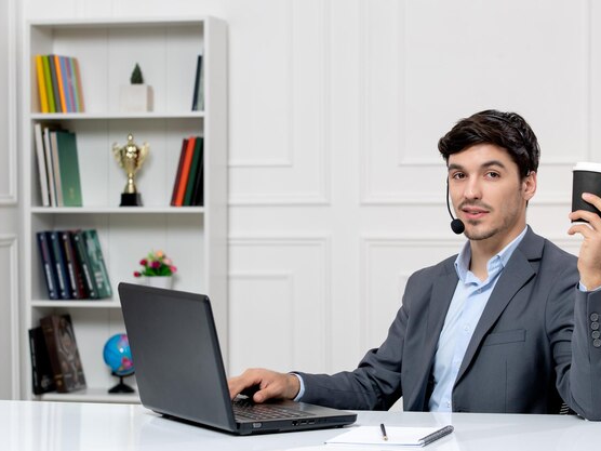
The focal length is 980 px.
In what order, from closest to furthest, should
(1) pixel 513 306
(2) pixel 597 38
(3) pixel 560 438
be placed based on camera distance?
1. (3) pixel 560 438
2. (1) pixel 513 306
3. (2) pixel 597 38

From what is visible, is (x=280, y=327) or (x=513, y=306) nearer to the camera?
(x=513, y=306)

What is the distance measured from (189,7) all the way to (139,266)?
3.79ft

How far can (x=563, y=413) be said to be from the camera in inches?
84.8

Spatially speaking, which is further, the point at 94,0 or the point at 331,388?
the point at 94,0

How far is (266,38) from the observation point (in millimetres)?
4201

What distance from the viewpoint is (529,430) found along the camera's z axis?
184 cm

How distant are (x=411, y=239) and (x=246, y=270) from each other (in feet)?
2.35

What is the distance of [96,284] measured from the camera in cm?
426

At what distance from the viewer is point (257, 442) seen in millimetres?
1749

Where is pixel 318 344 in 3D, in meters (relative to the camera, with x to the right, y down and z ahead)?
(0.08, 0.50, 4.18)

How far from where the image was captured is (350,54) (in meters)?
4.13

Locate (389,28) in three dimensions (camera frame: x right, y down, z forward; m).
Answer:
(0.37, -0.82, 4.10)

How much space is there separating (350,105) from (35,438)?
8.48 ft

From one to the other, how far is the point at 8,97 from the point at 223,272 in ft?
3.80

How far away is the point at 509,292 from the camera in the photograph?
2210 mm

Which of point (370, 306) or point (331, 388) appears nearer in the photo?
point (331, 388)

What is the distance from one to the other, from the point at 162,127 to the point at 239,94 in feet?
1.23

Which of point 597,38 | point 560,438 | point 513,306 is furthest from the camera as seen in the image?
point 597,38

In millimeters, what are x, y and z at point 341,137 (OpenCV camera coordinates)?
(170, -368, 4135)

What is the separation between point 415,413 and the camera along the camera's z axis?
2035 mm

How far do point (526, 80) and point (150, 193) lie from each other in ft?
5.48

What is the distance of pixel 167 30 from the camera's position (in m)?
4.31
